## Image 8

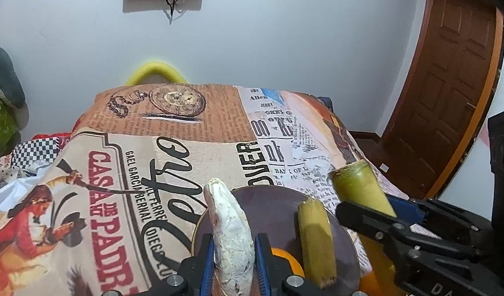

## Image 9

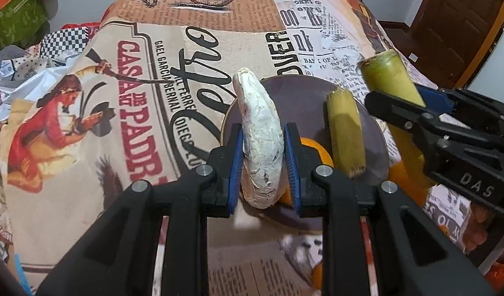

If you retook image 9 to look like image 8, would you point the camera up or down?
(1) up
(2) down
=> (1) up
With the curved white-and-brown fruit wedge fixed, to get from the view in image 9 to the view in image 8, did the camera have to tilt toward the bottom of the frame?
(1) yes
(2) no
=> (2) no
